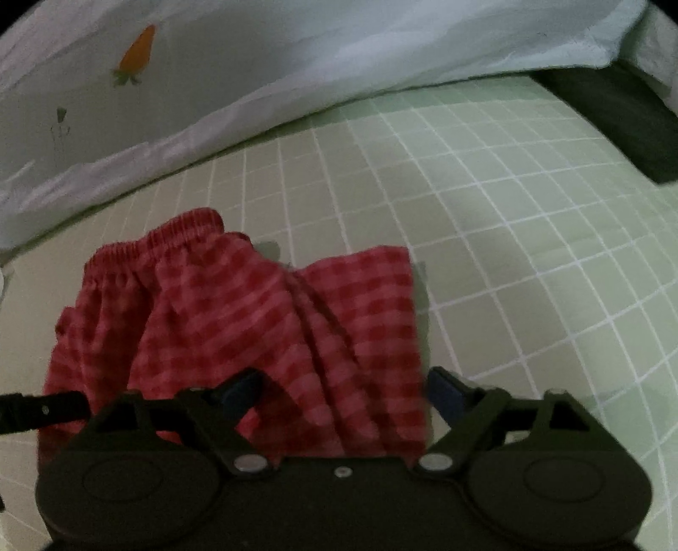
I need the depth offset of pixel [317, 171] relative to pixel [438, 356], please. Report lengths in m.

0.097 m

What depth does the camera see pixel [184, 198] at in m?

0.293 m

If you stretched a string from pixel [438, 356] straight to pixel [326, 67], how long would it be in m?

0.281 m

Looking at this photo, what's the depth of pixel [326, 67] in m?

0.254 m

Could you estimate how far pixel [268, 31] is from the camera in m?

0.206 m

So how far away from us is pixel [498, 61] in this picture in m?

0.278 m

What's the distance from my viewpoint to pixel [394, 124] in m?

0.296 m

Pixel [184, 198] to pixel [268, 31], how far in m?

0.190 m

